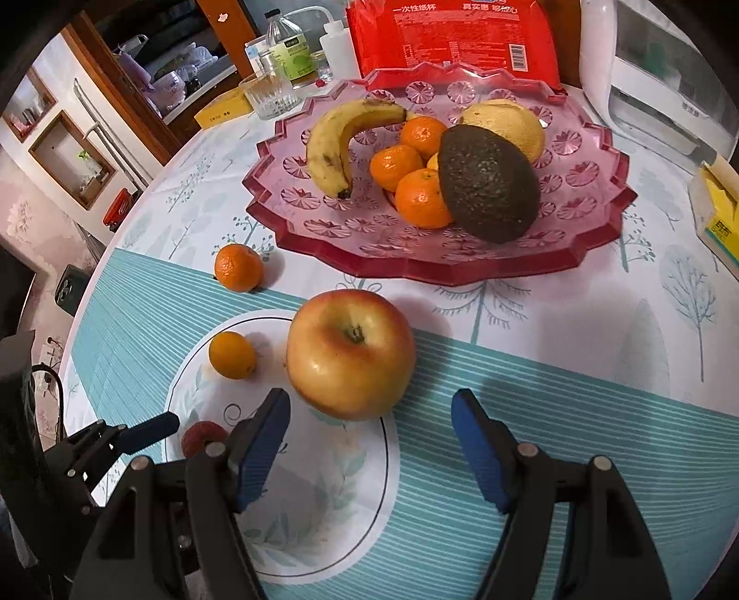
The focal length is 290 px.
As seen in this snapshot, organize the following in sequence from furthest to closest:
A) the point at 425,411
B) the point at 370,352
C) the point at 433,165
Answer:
the point at 433,165, the point at 425,411, the point at 370,352

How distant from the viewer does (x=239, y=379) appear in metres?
0.175

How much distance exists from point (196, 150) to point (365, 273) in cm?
57.5

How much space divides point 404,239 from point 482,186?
64mm

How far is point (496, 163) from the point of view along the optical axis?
0.114 m

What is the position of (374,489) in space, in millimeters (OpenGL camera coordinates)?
(2, -98, -139)

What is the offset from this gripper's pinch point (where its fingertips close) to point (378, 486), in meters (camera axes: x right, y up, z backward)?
(0.004, -0.059, -0.011)

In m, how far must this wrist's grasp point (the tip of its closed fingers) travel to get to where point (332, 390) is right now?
0.025

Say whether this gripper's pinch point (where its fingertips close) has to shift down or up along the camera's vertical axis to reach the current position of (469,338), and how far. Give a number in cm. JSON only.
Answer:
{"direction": "up", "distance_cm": 2.4}

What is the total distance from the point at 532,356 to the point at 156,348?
0.322 meters

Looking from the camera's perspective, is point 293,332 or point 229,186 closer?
point 293,332

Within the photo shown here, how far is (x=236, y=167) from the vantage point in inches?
12.50

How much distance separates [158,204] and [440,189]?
48.0 cm

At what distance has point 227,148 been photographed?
14.27 inches

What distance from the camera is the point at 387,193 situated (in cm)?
21.9

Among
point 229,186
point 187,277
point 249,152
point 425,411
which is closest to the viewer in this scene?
point 425,411

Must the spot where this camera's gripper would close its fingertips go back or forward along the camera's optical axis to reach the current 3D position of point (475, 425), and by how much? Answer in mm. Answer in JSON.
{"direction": "back", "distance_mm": 39}

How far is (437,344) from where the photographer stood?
16.5 centimetres

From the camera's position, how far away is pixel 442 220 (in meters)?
0.171

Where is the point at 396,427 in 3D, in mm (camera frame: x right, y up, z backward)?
(15, -62, -151)

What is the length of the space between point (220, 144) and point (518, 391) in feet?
1.825

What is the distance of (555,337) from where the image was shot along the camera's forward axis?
147 millimetres

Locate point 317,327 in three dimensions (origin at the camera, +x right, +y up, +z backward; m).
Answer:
(-0.023, -0.004, -0.120)

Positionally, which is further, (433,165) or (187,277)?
(187,277)

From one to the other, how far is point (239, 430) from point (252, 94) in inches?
19.35

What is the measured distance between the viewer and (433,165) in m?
0.182
